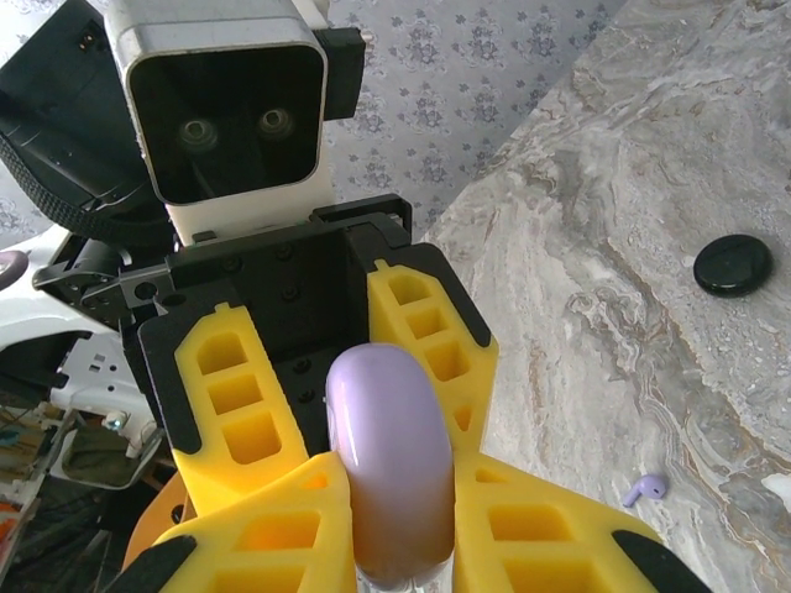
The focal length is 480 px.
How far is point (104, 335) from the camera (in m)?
0.411
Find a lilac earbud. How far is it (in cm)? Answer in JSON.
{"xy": [651, 487], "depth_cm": 32.9}
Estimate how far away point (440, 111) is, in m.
0.698
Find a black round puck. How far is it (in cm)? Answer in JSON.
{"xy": [734, 264], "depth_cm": 34.2}
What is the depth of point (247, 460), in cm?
10.5
